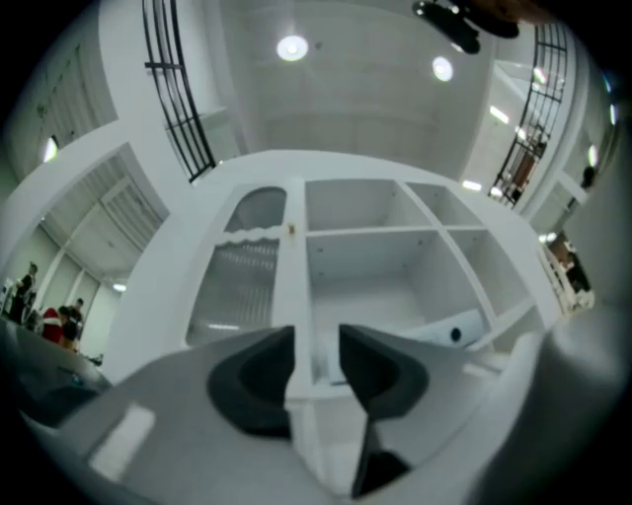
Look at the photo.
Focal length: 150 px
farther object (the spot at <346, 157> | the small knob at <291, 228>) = spot at <346, 157>
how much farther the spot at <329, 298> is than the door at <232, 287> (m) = 0.224
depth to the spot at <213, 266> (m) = 0.308
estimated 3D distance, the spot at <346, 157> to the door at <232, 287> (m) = 1.693
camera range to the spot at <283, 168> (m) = 1.308
